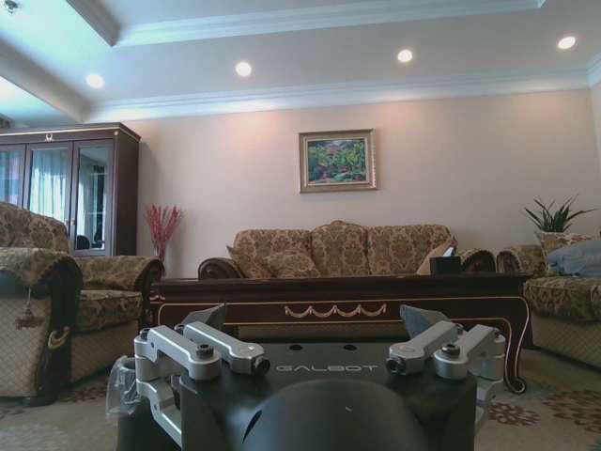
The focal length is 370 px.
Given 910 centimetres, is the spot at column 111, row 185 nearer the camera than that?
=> yes
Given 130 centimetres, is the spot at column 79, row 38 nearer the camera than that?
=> no
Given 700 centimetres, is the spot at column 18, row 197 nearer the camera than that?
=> yes
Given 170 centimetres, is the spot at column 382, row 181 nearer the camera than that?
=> no
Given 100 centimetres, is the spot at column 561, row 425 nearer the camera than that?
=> no
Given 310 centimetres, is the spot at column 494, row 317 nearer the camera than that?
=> yes
